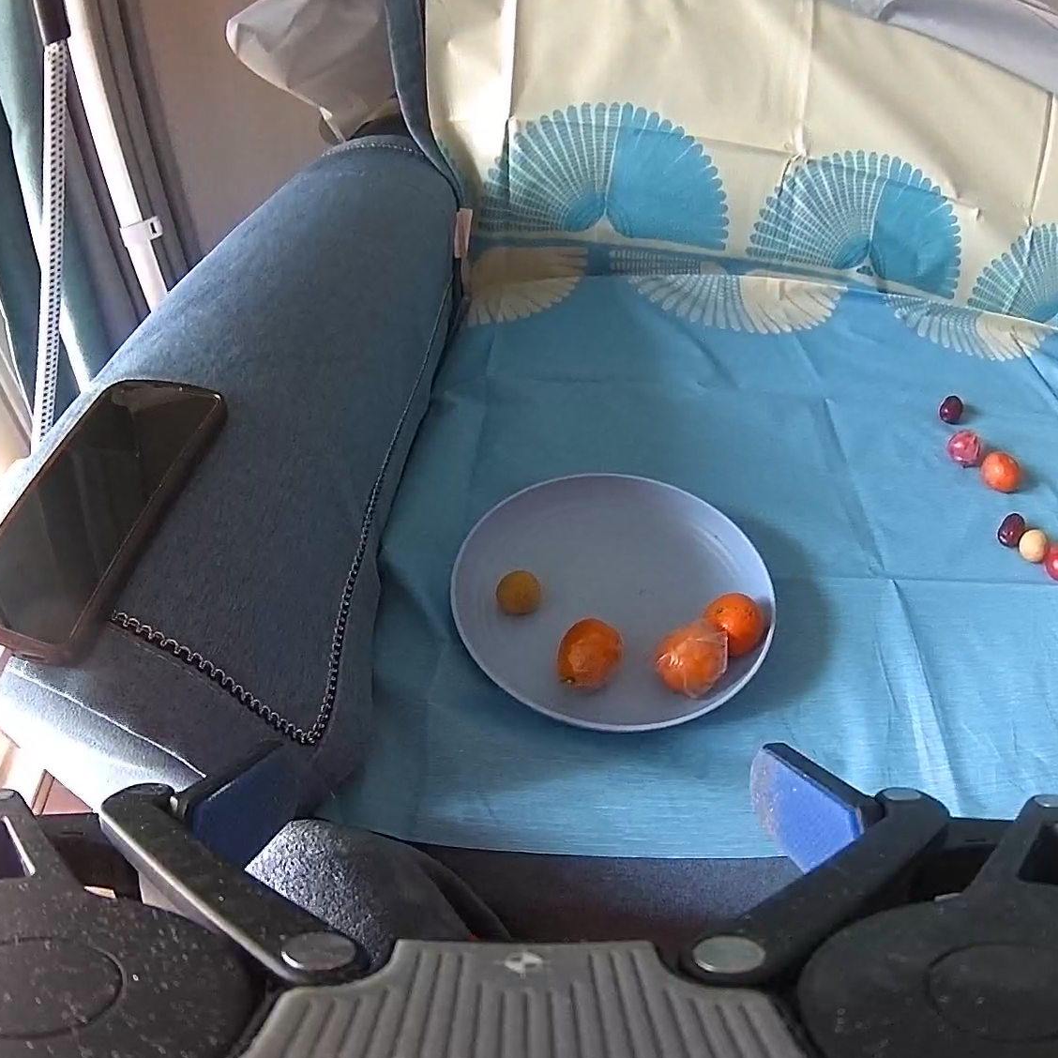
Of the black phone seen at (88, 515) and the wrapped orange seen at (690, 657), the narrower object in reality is the wrapped orange.
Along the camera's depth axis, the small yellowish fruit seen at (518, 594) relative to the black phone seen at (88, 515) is farther.
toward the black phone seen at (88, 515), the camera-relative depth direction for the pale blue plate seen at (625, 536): closer
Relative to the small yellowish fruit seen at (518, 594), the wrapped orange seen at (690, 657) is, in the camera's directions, 9.6 centimeters right, 3.5 centimeters down and 5.0 centimeters back.
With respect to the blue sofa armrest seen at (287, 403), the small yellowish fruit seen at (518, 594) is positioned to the right in the frame.
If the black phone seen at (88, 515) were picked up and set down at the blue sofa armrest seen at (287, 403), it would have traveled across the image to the right.
